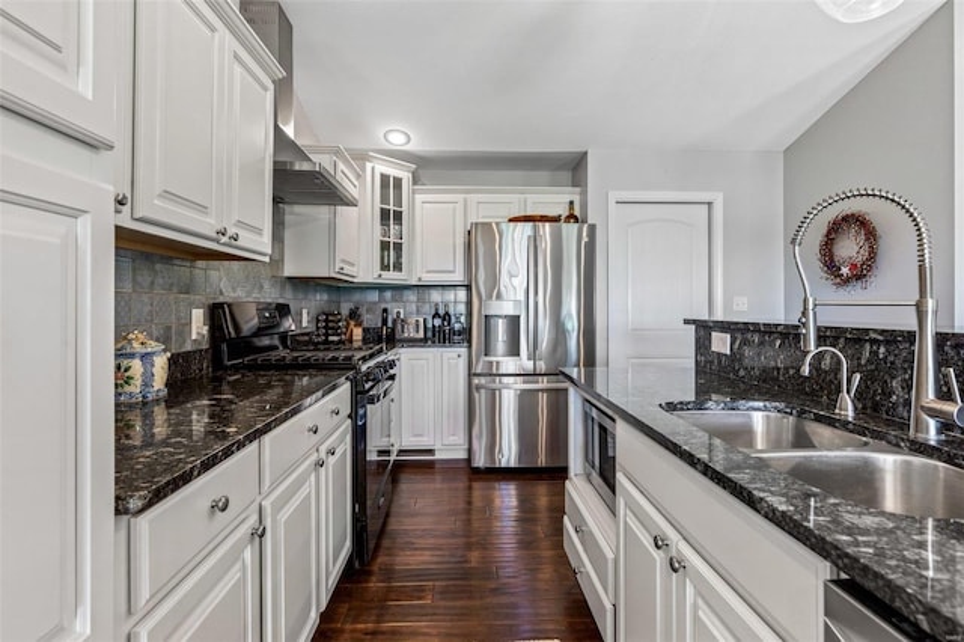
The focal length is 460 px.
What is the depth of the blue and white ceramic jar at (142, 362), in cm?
135.7
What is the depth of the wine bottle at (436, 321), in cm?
403.9
